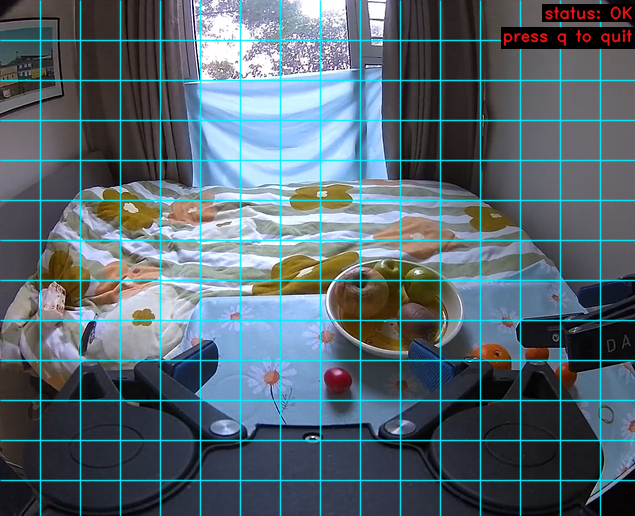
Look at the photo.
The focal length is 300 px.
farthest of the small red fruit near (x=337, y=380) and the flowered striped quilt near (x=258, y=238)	the flowered striped quilt
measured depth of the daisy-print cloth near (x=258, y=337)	16.1 inches
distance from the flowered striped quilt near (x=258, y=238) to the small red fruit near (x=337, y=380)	30.2 inches
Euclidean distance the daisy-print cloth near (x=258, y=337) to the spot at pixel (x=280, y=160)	54.6 inches
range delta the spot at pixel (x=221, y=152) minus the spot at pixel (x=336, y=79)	8.7 inches
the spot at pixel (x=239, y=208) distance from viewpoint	46.3 inches
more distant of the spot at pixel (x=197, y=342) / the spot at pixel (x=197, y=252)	the spot at pixel (x=197, y=252)
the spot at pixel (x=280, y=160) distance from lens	62.2 inches
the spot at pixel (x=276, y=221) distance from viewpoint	42.5 inches
